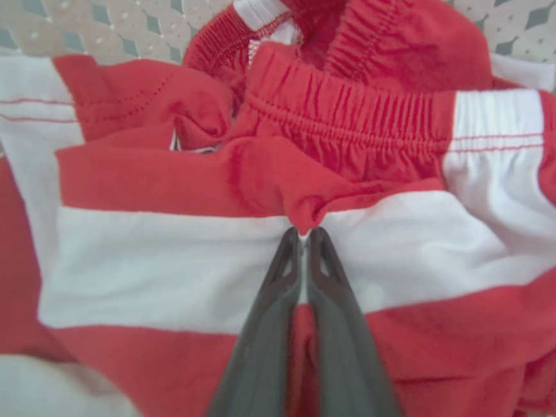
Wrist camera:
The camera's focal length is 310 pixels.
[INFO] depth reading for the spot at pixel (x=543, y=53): 10 cm.
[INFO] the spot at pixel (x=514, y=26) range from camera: 10 cm.
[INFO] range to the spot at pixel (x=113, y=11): 11 cm.
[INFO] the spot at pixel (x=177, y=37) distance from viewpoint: 13 cm.
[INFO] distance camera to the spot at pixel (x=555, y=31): 9 cm.
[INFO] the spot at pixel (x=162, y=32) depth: 13 cm.
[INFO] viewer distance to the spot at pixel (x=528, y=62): 10 cm.
